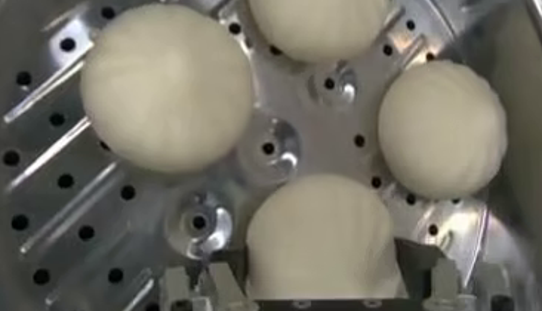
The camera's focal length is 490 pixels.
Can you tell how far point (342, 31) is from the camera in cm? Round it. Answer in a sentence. The distance from the camera to point (342, 31) is 23 centimetres.
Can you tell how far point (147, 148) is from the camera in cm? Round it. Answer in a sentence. The estimated depth of point (147, 148) from the camera is 20 centimetres.
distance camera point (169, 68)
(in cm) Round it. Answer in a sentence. Along the camera's viewing axis, point (169, 68) is 20 centimetres out.
